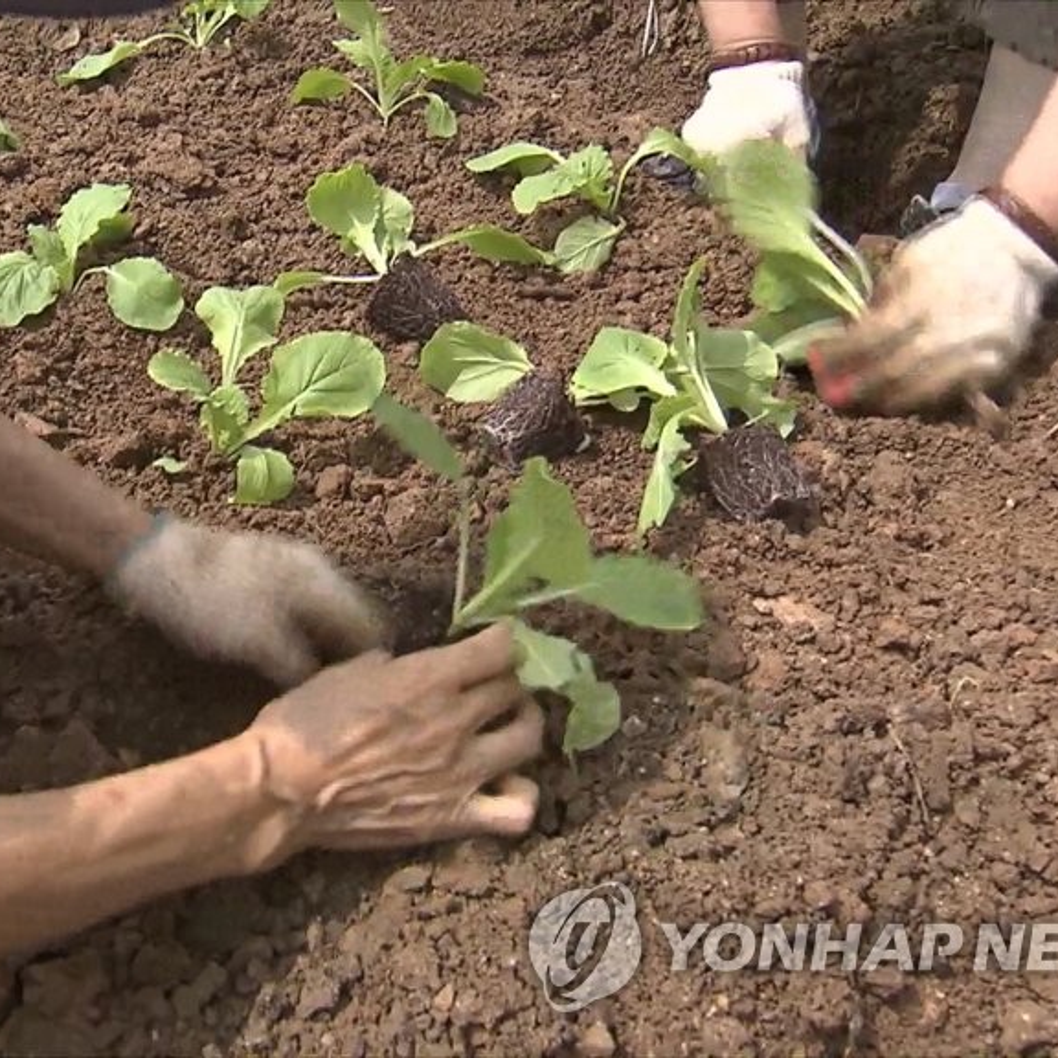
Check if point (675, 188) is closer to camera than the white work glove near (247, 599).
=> No.
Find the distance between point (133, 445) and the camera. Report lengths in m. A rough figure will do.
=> 1.25 meters or so.
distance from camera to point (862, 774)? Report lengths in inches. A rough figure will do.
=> Maybe 41 inches.
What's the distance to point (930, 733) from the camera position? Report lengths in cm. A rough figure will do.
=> Close to 105 centimeters.
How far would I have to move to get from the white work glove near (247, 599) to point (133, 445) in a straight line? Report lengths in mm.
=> 211 millimeters
